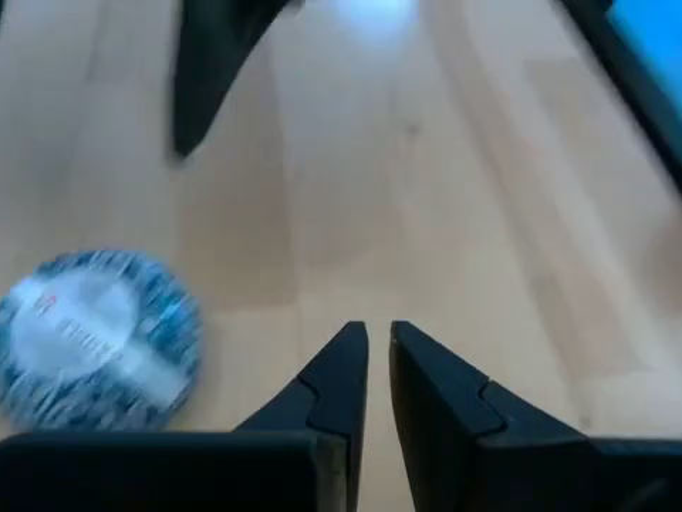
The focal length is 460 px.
(1) From the camera's point of view, how much farther is pixel (516,286) than pixel (387,445)?
Solution: 3.8 cm
(2) what depth is pixel (63,187) at
Solution: 20.0 cm
(3) Check which of pixel (630,299) and pixel (380,54) is farther from the camera.
Solution: pixel (380,54)
